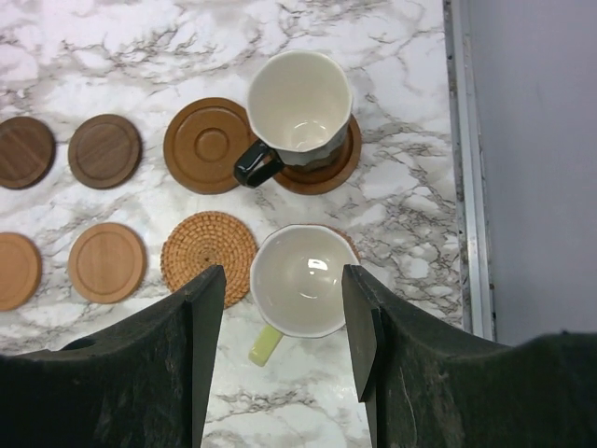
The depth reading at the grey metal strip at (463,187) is 40.5 centimetres.
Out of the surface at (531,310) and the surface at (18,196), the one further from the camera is the surface at (18,196).
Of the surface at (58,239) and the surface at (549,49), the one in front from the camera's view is the surface at (549,49).
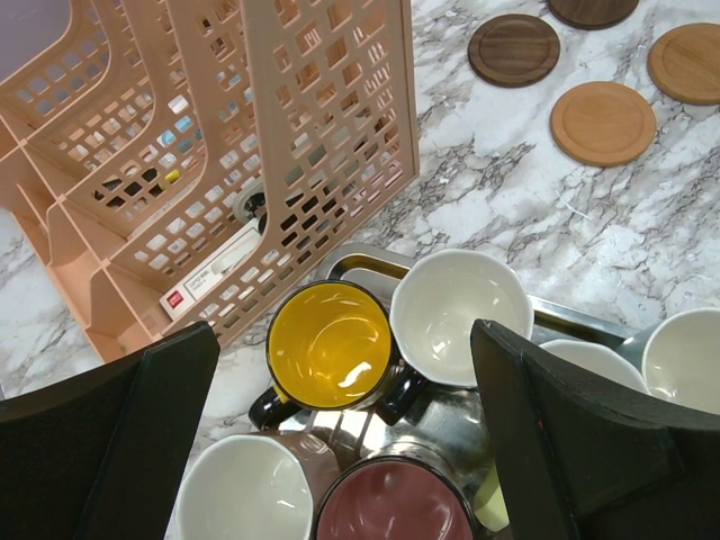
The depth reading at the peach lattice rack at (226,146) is 34.0 centimetres.
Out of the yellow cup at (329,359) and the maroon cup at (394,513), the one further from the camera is the yellow cup.
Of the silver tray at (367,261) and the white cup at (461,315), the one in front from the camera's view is the white cup.
